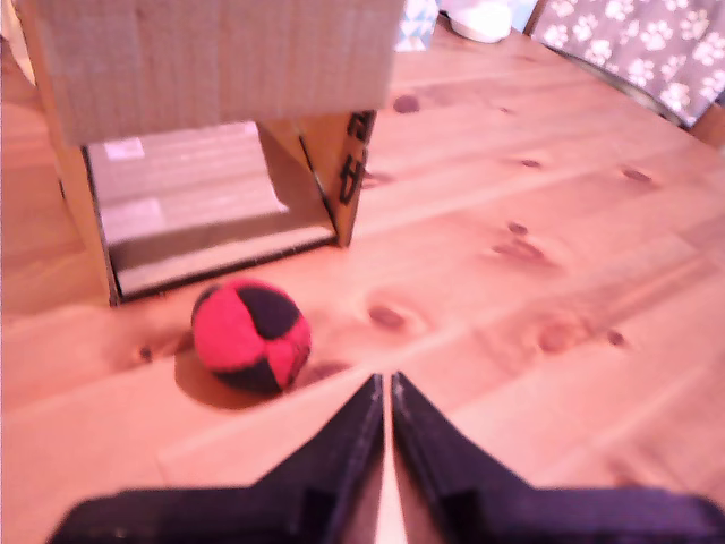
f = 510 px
Input: Depth reading at the spot at [257, 99]? Roughly is fine.
Output: Approx. 9 inches
Input: Given the spot at [419, 487] and the spot at [220, 389], return the one farther from the camera.
Output: The spot at [220, 389]
Input: How distant is the spot at [220, 389] from the spot at [577, 184]? Roughly is fine.
Output: Approx. 14 inches
Input: Estimate how far from the lens the spot at [480, 262] is. Roughly is fine.
Output: Approx. 14 inches
Input: Camera distance of the spot at [314, 482]? Roughly is fine.
Output: Approx. 3 inches
Input: Is the separation between the spot at [577, 184] and the camera under 50 inches?
Output: Yes
